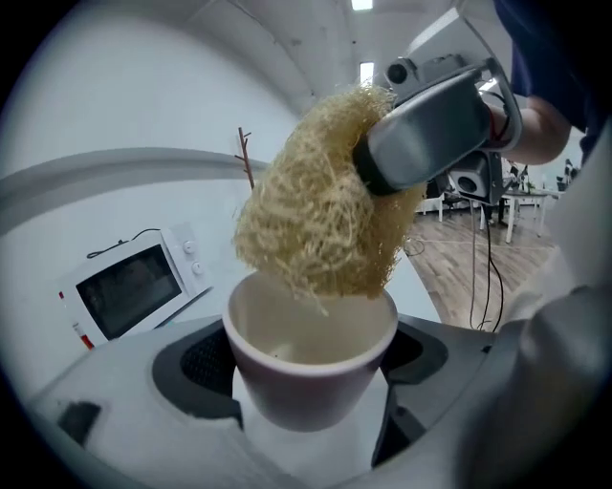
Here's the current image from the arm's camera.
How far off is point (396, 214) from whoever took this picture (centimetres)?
It's 7.3 centimetres away.

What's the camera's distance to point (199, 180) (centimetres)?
About 85.4 centimetres from the camera.

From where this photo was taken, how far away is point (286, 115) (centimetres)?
Around 194.7 centimetres.

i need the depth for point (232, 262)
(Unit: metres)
Roughly 0.700 metres.

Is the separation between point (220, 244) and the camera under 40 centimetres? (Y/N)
N.

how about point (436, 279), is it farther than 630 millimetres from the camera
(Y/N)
Y.

